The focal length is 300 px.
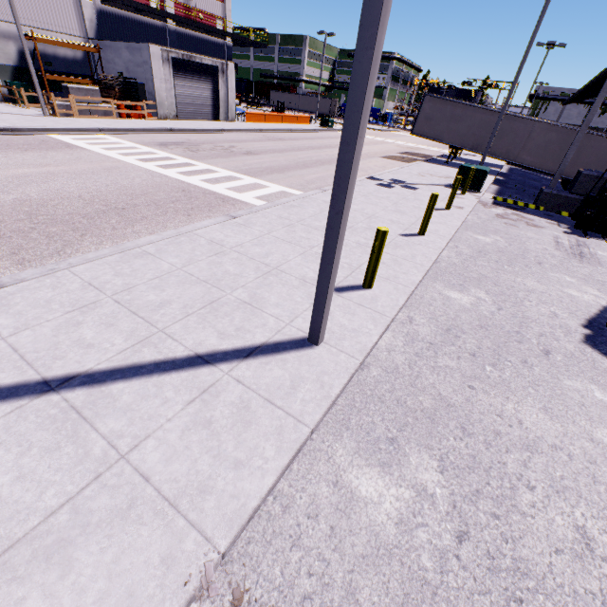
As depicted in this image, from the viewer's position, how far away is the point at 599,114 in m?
59.7

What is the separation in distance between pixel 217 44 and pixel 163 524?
46622mm

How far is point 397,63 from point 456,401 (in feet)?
330

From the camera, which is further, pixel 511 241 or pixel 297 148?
pixel 297 148

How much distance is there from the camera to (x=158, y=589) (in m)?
2.09

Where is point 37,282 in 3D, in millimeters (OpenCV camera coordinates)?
(-4222, -339, 4816)

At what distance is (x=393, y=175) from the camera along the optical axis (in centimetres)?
1642

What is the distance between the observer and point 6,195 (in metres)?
8.34

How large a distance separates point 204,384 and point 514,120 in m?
26.4

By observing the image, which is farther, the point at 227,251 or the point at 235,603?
the point at 227,251

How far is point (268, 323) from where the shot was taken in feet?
15.2

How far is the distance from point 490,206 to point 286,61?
83276 mm

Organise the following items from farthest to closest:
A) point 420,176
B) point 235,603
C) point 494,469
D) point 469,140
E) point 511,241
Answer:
point 469,140, point 420,176, point 511,241, point 494,469, point 235,603

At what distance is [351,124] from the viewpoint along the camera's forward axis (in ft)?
9.32

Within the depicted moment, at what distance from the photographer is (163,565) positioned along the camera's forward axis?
7.18 feet

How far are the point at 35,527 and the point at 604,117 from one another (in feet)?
302

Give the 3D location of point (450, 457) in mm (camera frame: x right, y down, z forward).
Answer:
(1610, 1682, 3312)

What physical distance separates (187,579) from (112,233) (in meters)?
7.20

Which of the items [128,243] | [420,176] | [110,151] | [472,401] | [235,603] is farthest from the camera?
[420,176]

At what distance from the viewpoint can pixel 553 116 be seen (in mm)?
63469

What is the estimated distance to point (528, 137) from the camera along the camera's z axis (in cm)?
2041

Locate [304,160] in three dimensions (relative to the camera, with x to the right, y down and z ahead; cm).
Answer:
(9, -880, 1870)

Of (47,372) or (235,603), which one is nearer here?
(235,603)
